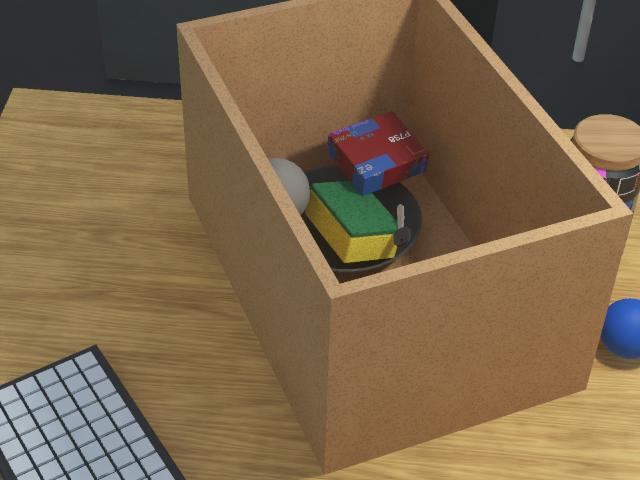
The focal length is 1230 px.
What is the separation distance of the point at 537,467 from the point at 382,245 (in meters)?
0.26

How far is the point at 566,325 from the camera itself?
1.04m

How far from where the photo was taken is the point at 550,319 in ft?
3.38

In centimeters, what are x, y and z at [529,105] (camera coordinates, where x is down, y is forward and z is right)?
(-11.8, 107.3, 18.3)

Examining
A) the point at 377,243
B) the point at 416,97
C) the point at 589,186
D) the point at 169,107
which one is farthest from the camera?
the point at 169,107

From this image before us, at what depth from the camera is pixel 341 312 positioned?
0.92 meters

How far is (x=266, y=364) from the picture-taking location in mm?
1141

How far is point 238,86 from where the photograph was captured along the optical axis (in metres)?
1.22

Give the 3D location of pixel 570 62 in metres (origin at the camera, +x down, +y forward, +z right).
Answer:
(-0.422, 2.914, 0.595)

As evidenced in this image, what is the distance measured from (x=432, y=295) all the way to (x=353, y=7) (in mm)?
379

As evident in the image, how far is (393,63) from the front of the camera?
1.27 meters

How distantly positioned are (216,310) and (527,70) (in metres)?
1.86

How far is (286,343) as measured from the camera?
1.06m

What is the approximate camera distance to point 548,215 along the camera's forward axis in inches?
42.70

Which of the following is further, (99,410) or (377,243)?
(377,243)

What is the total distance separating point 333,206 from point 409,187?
0.15m
